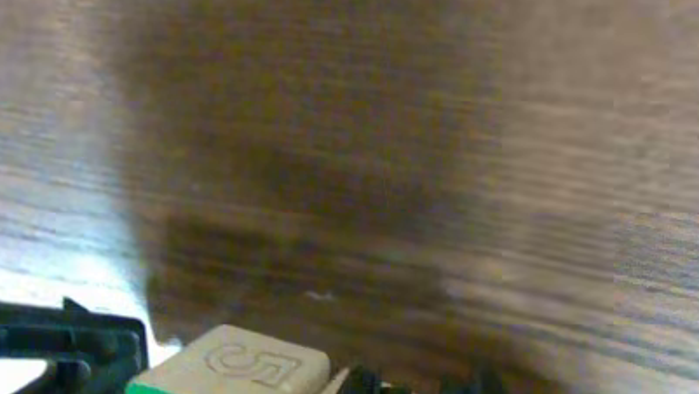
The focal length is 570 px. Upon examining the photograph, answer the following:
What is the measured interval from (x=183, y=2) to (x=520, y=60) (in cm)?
7.7

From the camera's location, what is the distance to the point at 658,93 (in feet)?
0.315

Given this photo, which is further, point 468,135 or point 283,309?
point 283,309

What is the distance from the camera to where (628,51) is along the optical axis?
97mm

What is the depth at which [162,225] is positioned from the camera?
0.142 m

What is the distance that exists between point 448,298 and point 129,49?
9.5 cm

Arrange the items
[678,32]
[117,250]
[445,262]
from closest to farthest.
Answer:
[678,32] < [445,262] < [117,250]

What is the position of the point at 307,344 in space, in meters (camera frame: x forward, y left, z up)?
(0.132, 0.009, -0.034)

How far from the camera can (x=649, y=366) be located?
0.340 ft

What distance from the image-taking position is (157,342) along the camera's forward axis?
0.148 meters

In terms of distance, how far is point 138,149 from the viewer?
5.57 inches

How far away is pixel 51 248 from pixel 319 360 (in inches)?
3.29

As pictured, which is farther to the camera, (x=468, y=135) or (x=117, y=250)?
(x=117, y=250)

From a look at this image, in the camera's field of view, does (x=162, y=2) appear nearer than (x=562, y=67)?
No

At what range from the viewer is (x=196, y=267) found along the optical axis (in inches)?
5.52

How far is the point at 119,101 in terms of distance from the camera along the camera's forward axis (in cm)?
14.1

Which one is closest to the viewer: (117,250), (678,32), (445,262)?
(678,32)

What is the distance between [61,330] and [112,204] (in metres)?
0.037

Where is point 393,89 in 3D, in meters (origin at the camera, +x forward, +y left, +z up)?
(0.115, -0.009, 0.022)

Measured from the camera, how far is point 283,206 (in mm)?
128

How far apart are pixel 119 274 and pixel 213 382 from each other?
0.168 feet

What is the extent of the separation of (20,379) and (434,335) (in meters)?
0.128

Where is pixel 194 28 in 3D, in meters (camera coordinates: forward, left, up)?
(0.130, 0.035, 0.038)
